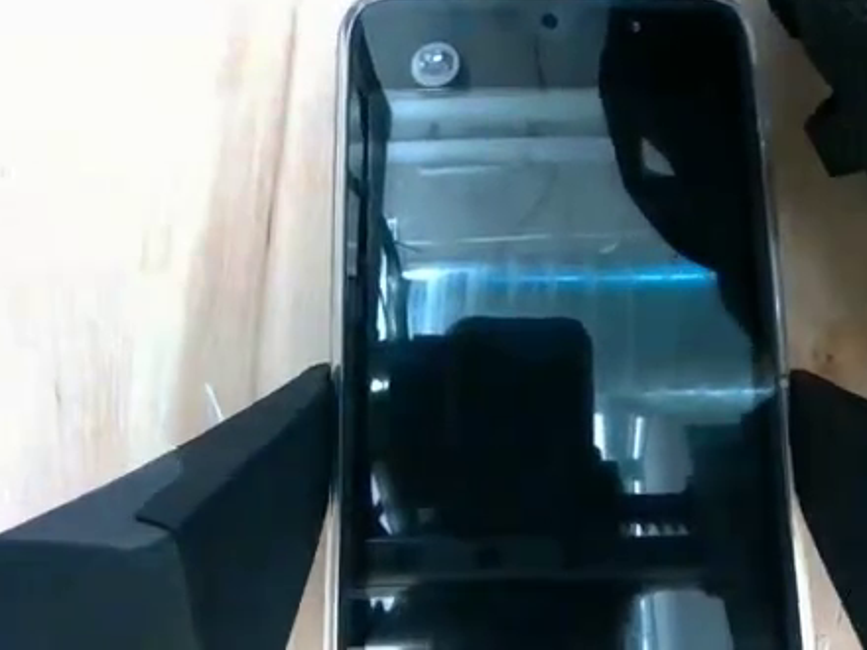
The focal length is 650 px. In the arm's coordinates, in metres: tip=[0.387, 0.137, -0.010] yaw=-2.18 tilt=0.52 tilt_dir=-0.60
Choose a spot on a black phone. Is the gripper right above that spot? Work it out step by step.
Black phone: pixel (560, 296)
Going straight down, the gripper lands at: (581, 407)
Gap right in the image ~ -0.003 m
Gap up in the image ~ 0.019 m
Image right, in the arm's axes = (cos(yaw), sin(yaw)) = (cos(-2.18), sin(-2.18)) = (-0.572, -0.820)
Image up, in the arm's axes = (-sin(yaw), cos(yaw)) = (0.820, -0.572)
Move = gap right * image right + gap up * image up = -0.003 * (-0.572, -0.820) + 0.019 * (0.820, -0.572) = (0.017, -0.008) m
New position = tip + move = (0.387, 0.137) + (0.017, -0.008) = (0.404, 0.129) m
Distance to move = sqrt(0.017**2 + (-0.008)**2) = 0.019 m
Lined up (within 0.02 m)? 0.019 < 0.02, so yes
